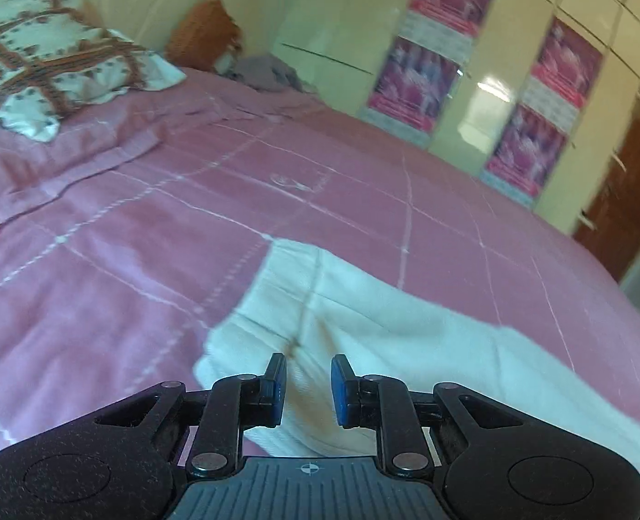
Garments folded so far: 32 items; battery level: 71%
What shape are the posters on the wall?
The posters are rectangular.
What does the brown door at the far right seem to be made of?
Wood
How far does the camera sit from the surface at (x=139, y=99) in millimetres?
roughly 510 mm
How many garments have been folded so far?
32 items
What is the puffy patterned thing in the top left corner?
A pillow
